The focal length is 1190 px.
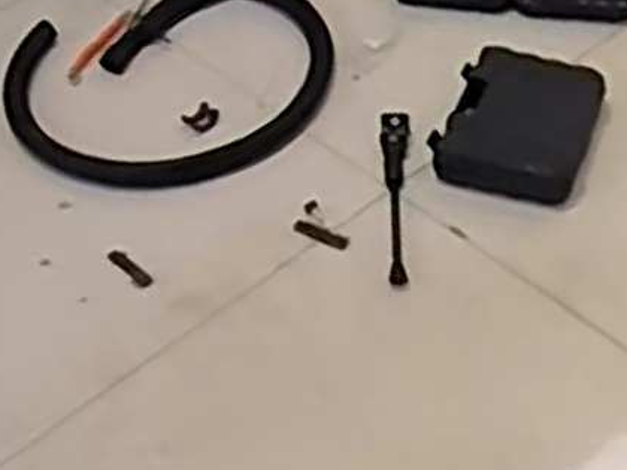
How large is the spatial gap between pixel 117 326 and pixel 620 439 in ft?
1.976

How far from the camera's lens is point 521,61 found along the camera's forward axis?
1.705 meters

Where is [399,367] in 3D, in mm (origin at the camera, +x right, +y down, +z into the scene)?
(99, 154, 1400)

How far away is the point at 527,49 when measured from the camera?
174.7cm

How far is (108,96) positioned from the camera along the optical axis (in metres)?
1.765

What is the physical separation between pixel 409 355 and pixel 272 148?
1.331ft

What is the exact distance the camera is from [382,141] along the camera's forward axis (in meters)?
1.647

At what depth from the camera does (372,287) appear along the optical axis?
149.8 centimetres

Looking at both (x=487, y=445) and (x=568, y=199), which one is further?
(x=568, y=199)

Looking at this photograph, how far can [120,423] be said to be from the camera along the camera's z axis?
1.353 metres

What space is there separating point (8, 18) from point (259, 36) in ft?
1.347

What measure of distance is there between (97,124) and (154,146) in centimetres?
10.0

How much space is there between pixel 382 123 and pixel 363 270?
249 millimetres

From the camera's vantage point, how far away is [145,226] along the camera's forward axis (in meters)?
1.572

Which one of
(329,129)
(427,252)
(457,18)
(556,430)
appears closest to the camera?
(556,430)

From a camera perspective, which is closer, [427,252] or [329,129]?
[427,252]

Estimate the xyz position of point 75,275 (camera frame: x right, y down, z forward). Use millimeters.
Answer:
(-306, 52, 1520)

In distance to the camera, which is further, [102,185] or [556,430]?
[102,185]

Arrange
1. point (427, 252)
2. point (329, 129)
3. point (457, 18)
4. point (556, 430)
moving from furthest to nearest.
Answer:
point (457, 18) → point (329, 129) → point (427, 252) → point (556, 430)

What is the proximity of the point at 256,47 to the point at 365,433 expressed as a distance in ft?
2.337

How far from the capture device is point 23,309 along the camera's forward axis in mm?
1474

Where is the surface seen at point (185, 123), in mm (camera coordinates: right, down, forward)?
(-185, -162, 1715)

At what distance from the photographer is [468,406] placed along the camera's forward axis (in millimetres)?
1345
